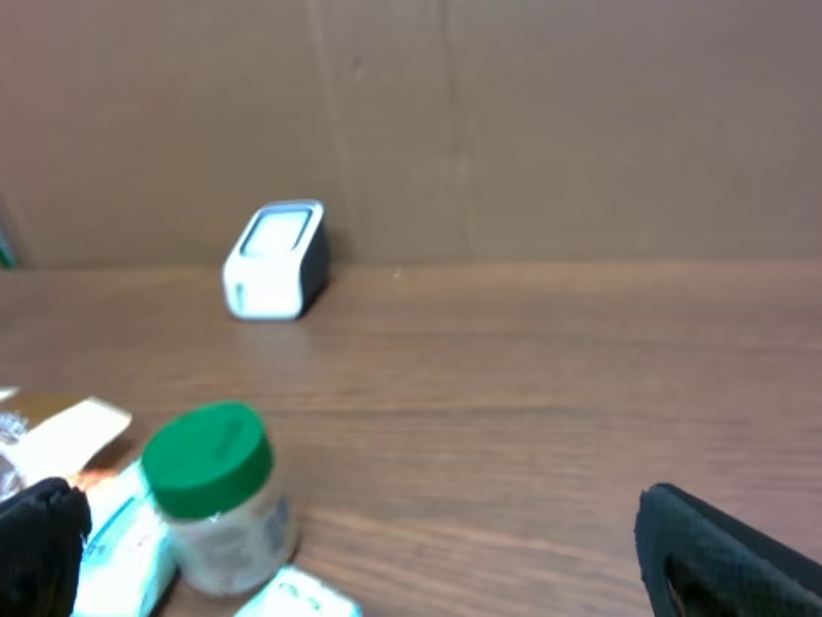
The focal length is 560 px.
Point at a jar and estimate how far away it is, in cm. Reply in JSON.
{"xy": [208, 460], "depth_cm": 27.5}
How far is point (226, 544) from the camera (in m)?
0.28
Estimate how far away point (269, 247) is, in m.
0.59
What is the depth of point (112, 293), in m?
0.74
